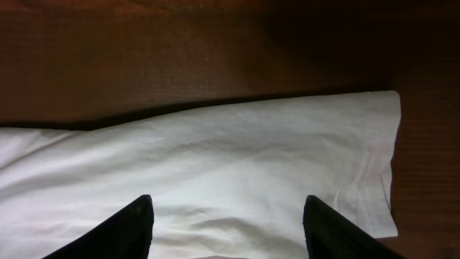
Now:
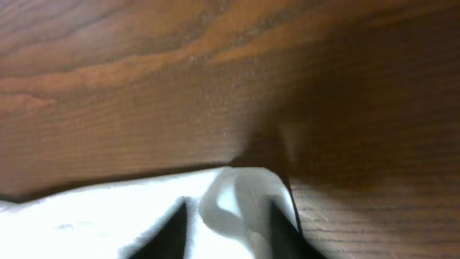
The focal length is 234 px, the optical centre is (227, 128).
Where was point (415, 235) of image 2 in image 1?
[456, 145]
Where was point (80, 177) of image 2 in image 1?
[189, 96]
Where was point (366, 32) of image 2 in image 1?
out of view
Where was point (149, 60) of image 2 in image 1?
out of view
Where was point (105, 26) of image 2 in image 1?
out of view
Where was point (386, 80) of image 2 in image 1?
out of view
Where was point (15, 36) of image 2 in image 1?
out of view
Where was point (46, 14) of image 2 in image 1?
out of view
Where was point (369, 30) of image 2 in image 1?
out of view
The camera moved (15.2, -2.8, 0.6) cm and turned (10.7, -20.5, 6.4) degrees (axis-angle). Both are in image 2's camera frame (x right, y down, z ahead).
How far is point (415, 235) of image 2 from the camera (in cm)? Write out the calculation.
Same point in image 1: (456, 145)
Lens distortion: small
Corrected for the turn = (456, 145) rotated by (-10.7, 20.5, -6.4) degrees = (745, 166)
Shift in x = 745 - 415 = 330 px
Pixels from centre = 745 - 227 = 518 px
Depth = (focal length * move right - pixels from centre * move ahead) / shift = (234 * 15.2 - 518 * 0.6) / 330 = (3556.8 - 310.8) / 330 = 3246 / 330 = 9.8 cm
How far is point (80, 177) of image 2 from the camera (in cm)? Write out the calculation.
Same point in image 1: (189, 96)
Lens distortion: small
Corrected for the turn = (189, 96) rotated by (-10.7, 20.5, -6.4) degrees = (273, 140)
Shift in x = 273 - 80 = 193 px
Pixels from centre = 273 - 227 = 46 px
Depth = (focal length * move right - pixels from centre * move ahead) / shift = (234 * 15.2 - 46 * 0.6) / 193 = (3556.8 - 27.6) / 193 = 3529.2 / 193 = 18.3 cm
